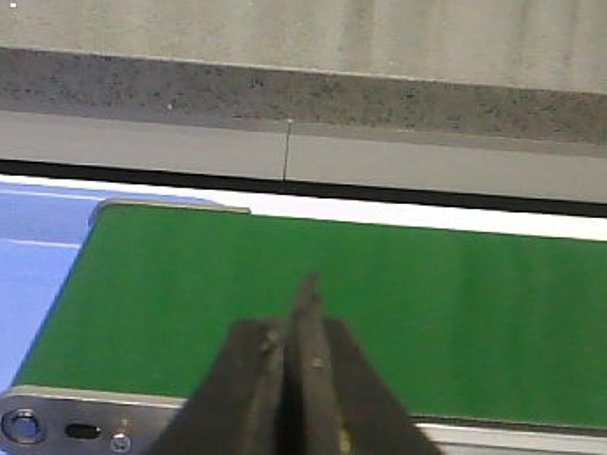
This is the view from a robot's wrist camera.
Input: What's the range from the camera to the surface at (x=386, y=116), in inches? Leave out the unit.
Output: 23.7
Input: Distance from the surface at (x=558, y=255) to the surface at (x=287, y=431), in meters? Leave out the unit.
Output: 0.342
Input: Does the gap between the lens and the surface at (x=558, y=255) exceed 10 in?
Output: Yep.
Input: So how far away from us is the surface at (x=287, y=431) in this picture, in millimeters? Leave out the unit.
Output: 109
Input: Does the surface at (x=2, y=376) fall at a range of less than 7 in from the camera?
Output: Nope.
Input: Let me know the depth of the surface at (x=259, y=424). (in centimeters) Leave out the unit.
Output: 9.0
